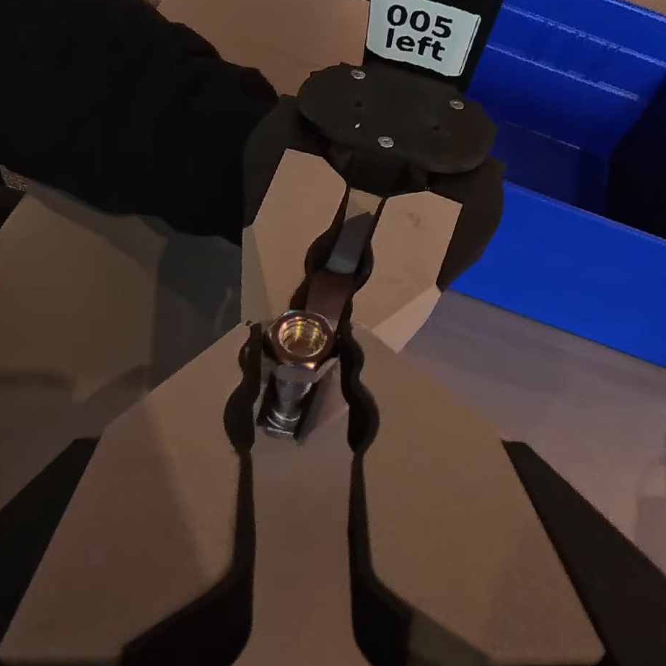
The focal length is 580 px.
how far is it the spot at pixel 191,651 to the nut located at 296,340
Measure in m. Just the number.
0.085
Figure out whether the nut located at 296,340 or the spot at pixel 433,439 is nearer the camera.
spot at pixel 433,439
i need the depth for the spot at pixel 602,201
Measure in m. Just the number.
0.470
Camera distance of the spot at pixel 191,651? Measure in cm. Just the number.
6.4
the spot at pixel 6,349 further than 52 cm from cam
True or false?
false
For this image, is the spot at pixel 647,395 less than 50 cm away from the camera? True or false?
true
